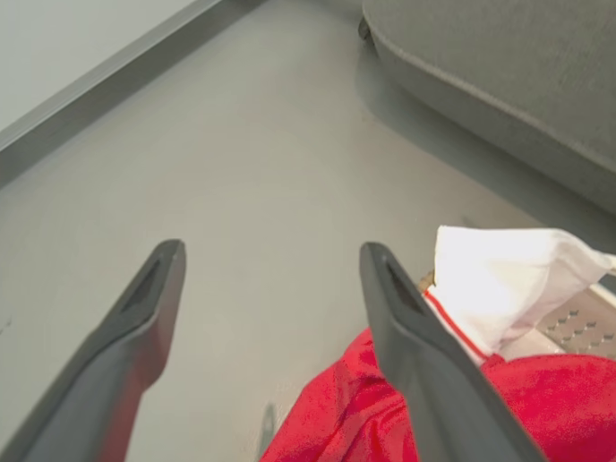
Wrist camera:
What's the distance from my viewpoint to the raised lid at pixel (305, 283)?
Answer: I can't see the raised lid here.
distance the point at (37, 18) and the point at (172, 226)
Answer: About 0.247 m, straight-line.
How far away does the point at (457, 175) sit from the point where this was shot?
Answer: Somewhere near 0.453 m.
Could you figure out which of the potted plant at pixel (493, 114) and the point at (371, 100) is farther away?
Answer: There isn't a potted plant in this view.
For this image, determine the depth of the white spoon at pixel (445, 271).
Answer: This image doesn't seem to have a white spoon in it.
